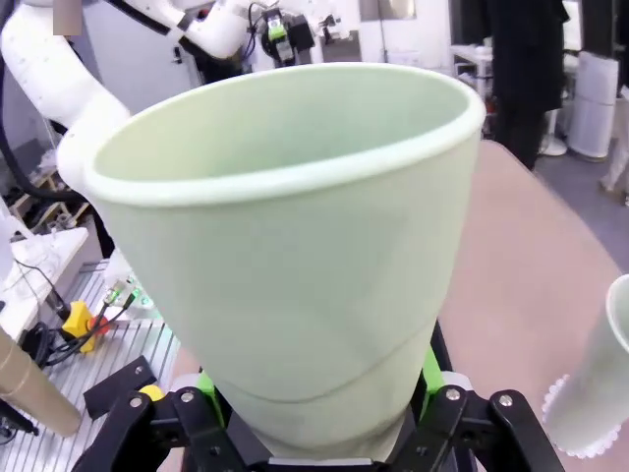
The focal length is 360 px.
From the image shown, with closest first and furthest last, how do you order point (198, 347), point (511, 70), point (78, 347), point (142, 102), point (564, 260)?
point (198, 347) → point (564, 260) → point (78, 347) → point (511, 70) → point (142, 102)

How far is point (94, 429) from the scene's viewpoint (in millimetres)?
466

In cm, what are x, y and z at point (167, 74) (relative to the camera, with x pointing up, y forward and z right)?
(182.7, 327.1, -162.4)

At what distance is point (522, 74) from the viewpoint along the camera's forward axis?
1.527m

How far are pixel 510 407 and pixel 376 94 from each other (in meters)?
0.098

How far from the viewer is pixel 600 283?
14.53 inches

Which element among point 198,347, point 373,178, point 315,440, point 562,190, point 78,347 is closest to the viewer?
point 373,178

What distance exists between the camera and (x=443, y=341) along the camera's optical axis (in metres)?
0.349

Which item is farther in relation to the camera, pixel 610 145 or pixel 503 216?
pixel 610 145

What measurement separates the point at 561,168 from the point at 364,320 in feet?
9.238

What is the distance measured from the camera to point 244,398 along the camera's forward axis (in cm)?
8.5

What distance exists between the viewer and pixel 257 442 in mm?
304

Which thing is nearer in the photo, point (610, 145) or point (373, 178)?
point (373, 178)

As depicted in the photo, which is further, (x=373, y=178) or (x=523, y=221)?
(x=523, y=221)

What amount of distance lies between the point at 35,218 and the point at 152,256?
289.5 cm

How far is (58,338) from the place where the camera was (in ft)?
1.962

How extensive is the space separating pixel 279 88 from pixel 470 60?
302.7cm

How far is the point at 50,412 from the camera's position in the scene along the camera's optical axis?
1.351 feet

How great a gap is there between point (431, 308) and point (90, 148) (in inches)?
21.35

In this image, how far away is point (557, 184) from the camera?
202.9 centimetres

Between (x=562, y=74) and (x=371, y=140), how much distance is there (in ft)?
6.838

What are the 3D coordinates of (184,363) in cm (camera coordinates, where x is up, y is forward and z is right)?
(-13.8, 38.4, -15.9)

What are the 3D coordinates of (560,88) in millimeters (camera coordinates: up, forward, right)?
(854, 1501, 1315)
